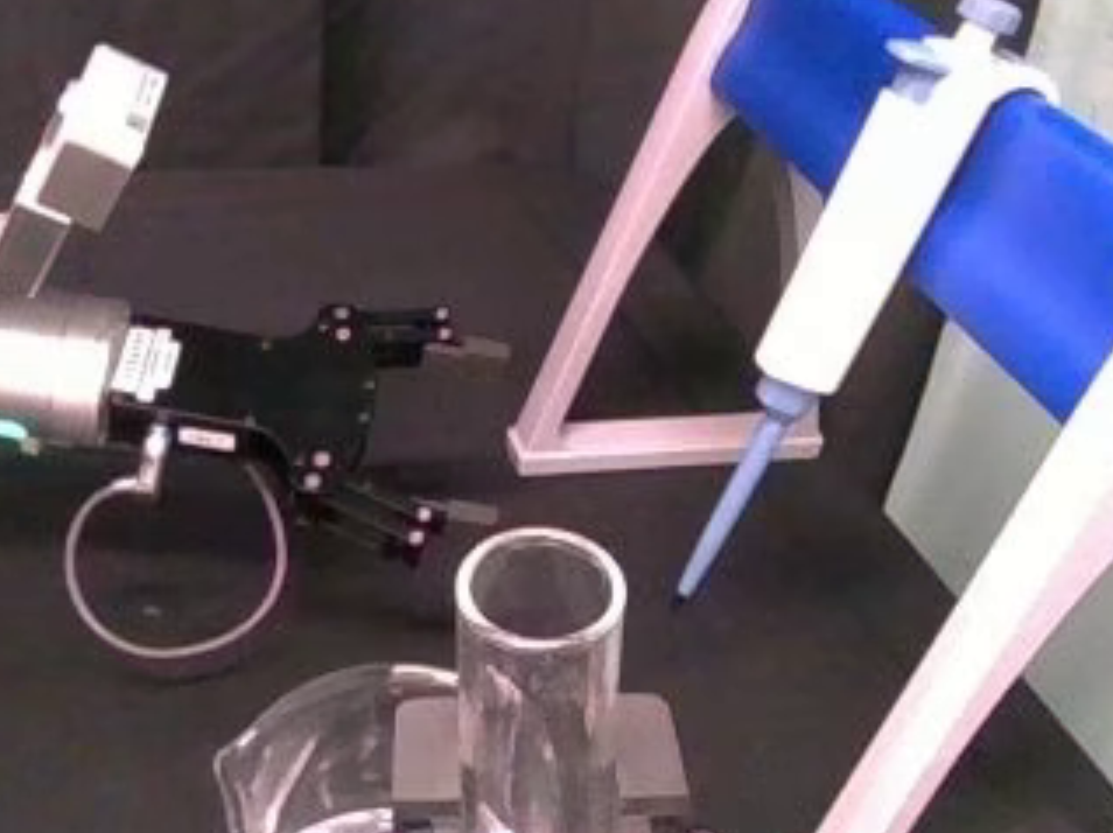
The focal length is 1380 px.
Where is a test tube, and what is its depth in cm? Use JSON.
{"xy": [537, 593], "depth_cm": 14.3}
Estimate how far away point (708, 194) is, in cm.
101.3
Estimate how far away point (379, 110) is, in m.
0.980
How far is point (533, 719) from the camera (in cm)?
13.5
